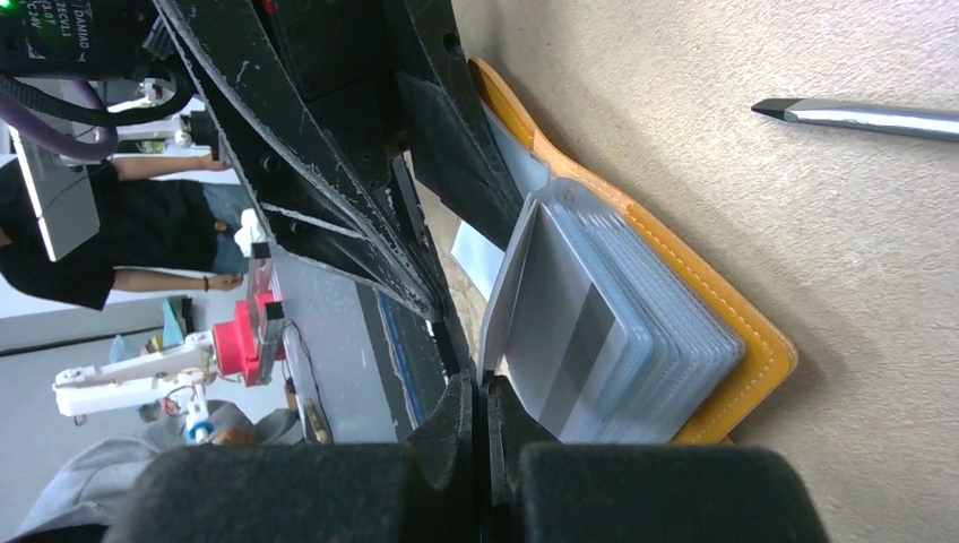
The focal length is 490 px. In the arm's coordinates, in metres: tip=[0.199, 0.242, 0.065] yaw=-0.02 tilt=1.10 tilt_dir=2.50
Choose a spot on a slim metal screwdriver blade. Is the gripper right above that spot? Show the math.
Slim metal screwdriver blade: at (910, 121)
Where the gripper would land: (532, 351)
Offset right in the image: about 0.077 m
Offset up in the image: about 0.069 m
Image right, in the arm's axes = (cos(yaw), sin(yaw)) = (cos(-0.02), sin(-0.02)) = (1.000, -0.020)
Image up, in the arm's axes = (-sin(yaw), cos(yaw)) = (0.020, 1.000)
Move = offset right * image right + offset up * image up = 0.077 * (1.000, -0.020) + 0.069 * (0.020, 1.000) = (0.078, 0.067) m
Goal = tip + move = (0.199, 0.242) + (0.078, 0.067) = (0.277, 0.309) m
Length of the move = sqrt(0.078^2 + 0.067^2) = 0.103 m
Lined up (within 0.02 m)? 0.103 >= 0.02, so no
